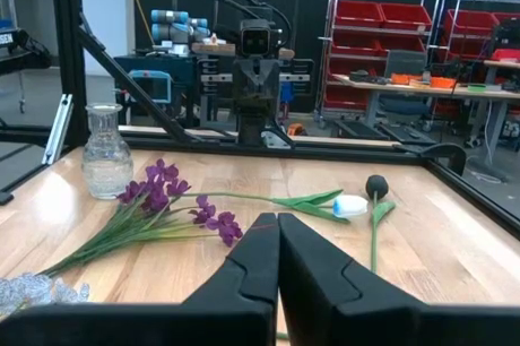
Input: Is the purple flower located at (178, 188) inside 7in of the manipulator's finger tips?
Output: No.
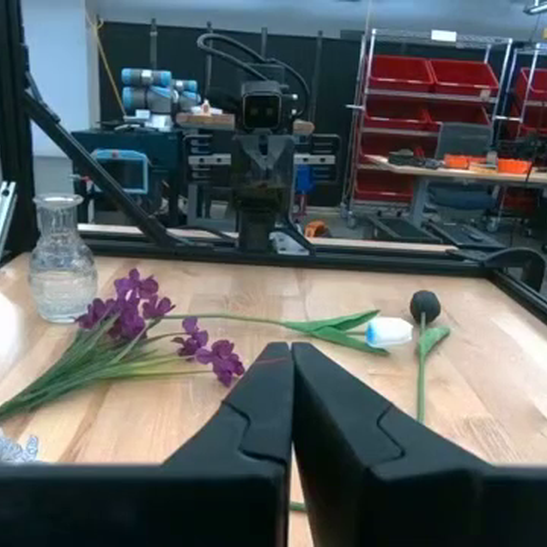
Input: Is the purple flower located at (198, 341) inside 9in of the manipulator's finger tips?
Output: No.
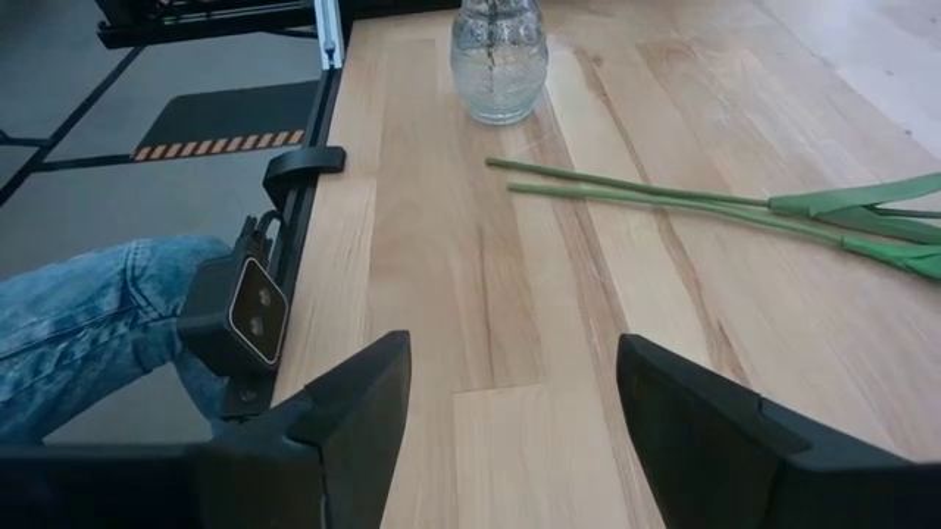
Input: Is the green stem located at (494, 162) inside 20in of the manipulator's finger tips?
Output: Yes.
